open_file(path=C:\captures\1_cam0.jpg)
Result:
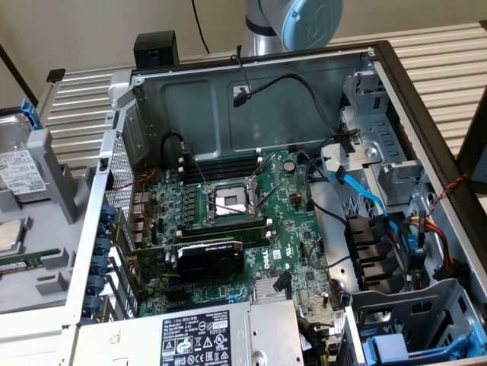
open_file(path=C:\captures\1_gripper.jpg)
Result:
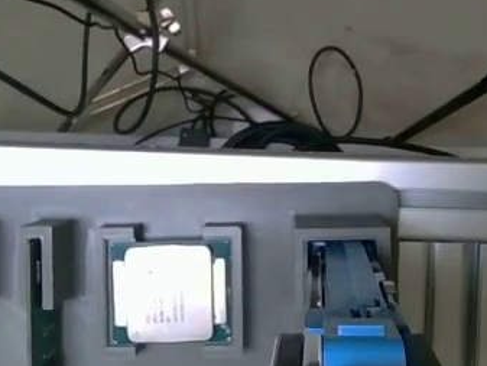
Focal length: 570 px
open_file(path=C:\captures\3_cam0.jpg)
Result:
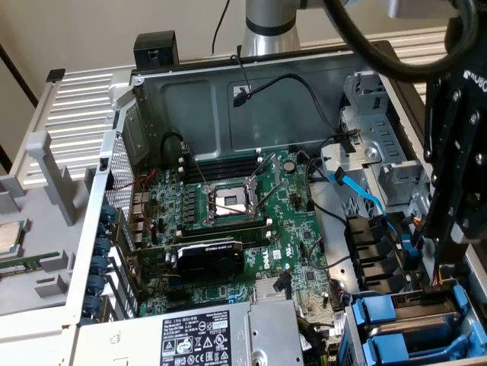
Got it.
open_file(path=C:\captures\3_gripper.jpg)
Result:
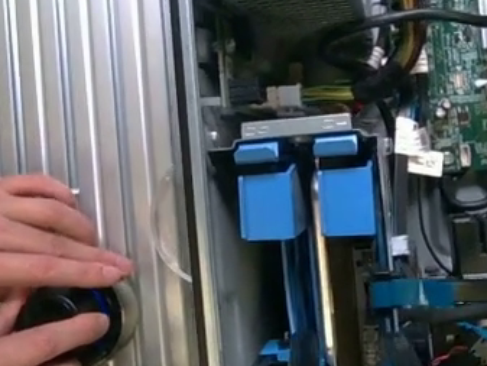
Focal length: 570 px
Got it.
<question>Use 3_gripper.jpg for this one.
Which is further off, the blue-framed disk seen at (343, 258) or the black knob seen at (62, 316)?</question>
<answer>The black knob.</answer>
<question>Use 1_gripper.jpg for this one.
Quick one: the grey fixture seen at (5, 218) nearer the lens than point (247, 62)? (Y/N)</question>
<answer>Y.</answer>
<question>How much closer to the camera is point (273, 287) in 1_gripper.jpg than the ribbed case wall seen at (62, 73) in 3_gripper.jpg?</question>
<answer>17.3 cm.</answer>
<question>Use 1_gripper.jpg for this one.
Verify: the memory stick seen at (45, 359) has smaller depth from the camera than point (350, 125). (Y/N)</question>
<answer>Y.</answer>
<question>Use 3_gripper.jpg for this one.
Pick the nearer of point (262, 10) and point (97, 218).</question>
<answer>Point (262, 10).</answer>
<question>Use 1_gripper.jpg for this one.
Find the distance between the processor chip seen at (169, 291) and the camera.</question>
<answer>25.6 cm.</answer>
